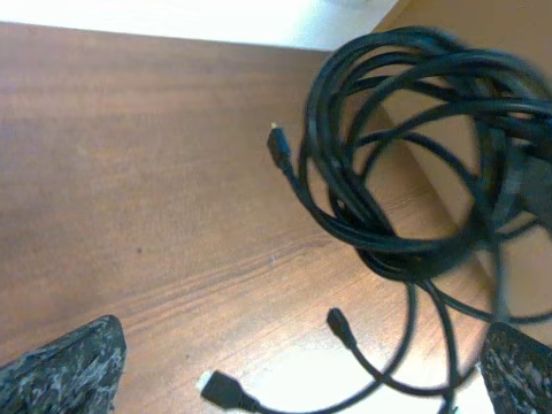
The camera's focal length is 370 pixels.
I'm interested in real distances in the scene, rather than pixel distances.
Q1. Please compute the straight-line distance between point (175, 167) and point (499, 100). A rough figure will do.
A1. about 44 cm

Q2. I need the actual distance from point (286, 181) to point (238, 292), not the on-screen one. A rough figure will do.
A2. about 22 cm

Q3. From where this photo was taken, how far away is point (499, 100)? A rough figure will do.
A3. about 16 cm

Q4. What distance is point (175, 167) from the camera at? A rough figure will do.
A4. about 52 cm

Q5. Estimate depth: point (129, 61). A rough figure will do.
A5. about 57 cm

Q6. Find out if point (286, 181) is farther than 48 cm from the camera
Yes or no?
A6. yes

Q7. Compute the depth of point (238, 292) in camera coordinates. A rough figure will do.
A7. about 48 cm

